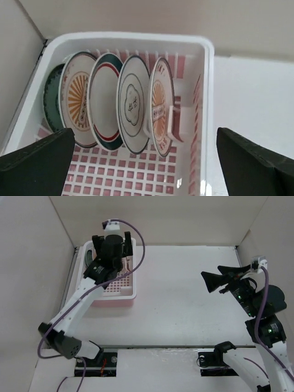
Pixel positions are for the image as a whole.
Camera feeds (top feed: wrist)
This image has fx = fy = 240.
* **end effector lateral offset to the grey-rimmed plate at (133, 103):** Left by 30 mm
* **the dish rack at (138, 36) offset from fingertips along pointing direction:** 305 mm
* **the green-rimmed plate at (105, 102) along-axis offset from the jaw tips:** 184 mm
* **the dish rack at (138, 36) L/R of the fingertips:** Left
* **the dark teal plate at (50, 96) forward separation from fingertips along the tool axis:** 193 mm
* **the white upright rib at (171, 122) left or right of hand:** Right
